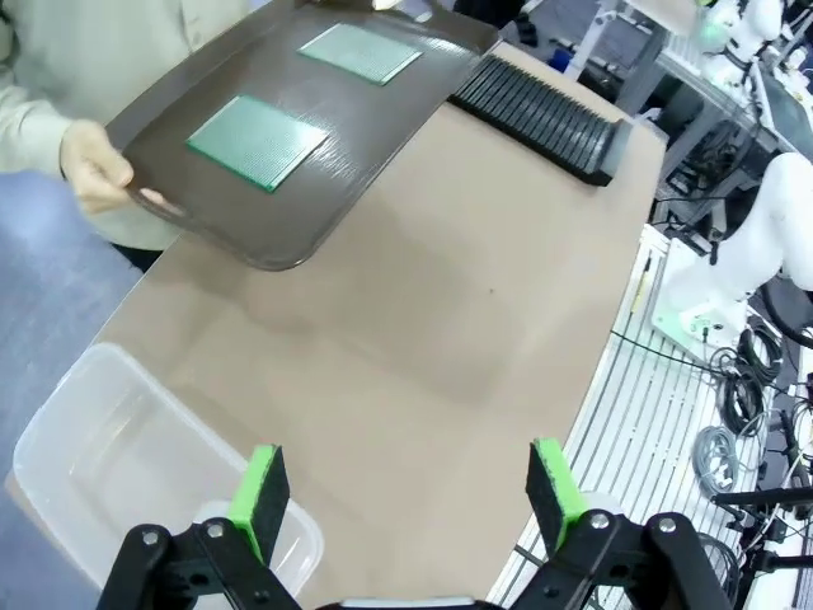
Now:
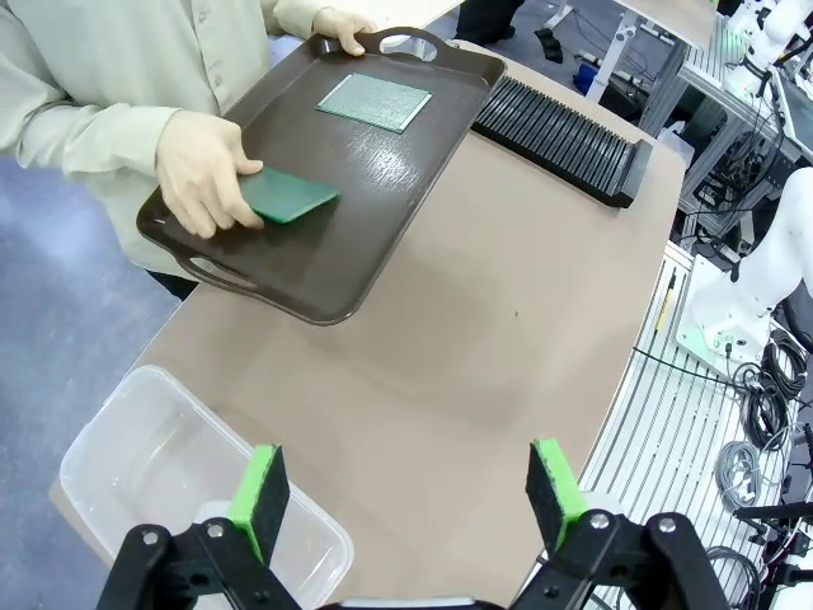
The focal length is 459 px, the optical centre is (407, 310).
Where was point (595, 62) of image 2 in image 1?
[570, 48]
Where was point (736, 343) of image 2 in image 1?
[713, 328]
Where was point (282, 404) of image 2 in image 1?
[246, 384]
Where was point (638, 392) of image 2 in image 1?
[613, 374]
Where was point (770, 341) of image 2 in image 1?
[746, 327]
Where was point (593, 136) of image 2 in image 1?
[573, 113]
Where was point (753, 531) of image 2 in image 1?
[731, 517]
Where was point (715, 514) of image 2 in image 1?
[692, 499]
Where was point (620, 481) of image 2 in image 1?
[597, 464]
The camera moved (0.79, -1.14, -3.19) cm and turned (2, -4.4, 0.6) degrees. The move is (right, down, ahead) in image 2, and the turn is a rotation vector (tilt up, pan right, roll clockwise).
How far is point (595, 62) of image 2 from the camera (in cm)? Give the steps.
Same point in image 1: (570, 48)
Lens distortion: too large to triangulate
Estimated depth: about 233.9 cm
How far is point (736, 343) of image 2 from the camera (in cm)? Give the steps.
Same point in image 1: (713, 328)
Lens distortion: too large to triangulate
Estimated depth: about 76.2 cm
